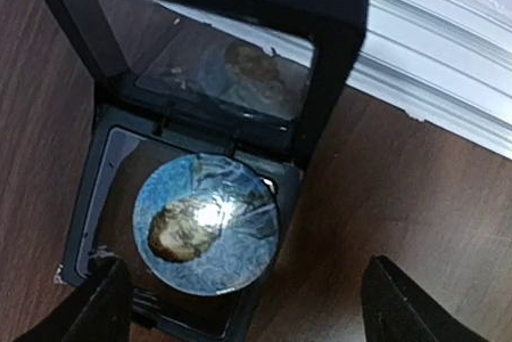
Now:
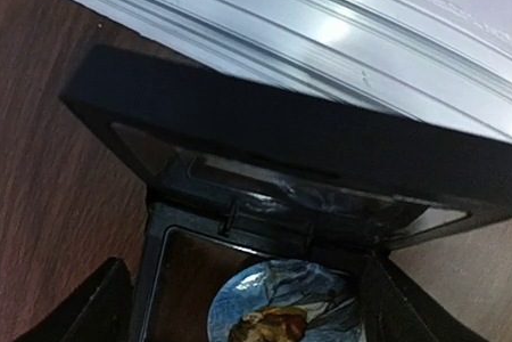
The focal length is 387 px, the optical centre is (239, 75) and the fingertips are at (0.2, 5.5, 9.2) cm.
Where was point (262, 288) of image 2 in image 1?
[188, 178]
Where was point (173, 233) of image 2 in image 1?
[115, 133]
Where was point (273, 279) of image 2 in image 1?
[199, 171]
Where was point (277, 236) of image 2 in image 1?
[205, 139]
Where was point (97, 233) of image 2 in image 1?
[59, 157]
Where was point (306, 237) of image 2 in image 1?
[231, 141]
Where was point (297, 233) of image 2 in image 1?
[224, 136]
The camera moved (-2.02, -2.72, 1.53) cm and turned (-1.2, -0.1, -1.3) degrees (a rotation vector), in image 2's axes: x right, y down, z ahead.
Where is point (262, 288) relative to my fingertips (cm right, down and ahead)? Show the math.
Same point in image 1: (188, 178)
Lens distortion: too large to triangulate
Depth by eye: about 8.8 cm
Right of the camera: about 0.6 cm
Down from the camera: about 5.4 cm
Offset = (right, down, depth) - fingertips = (0.6, 5.4, 8.8) - (0.2, 5.5, 9.2) = (0.4, -0.1, -0.4) cm
Between the fingers? yes
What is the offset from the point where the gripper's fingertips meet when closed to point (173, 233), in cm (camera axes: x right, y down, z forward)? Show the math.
Same point in image 1: (115, 133)
Lens distortion: significant, but it mostly cancels in the depth
Without the rotation = (115, 133) rotated by (1.2, 0.1, 1.3) degrees = (115, 122)
Shift in y = 122 - 233 = -111 px
Pixels from centre = 122 - 75 = 47 px
Depth = (focal length * move down - pixels from centre * move ahead) / shift = (387 * (-2.72) - 47 * 1.53) / (-111) = (-1052.64 - 71.91) / (-111) = -1124.55 / (-111) = 10.1 cm
Right of the camera: about -1.9 cm
Down from the camera: about 4.4 cm
Offset = (right, down, depth) - fingertips = (-1.9, 4.4, 10.1) - (0.2, 5.5, 9.2) = (-2.1, -1.1, 0.9) cm
Between the fingers? maybe
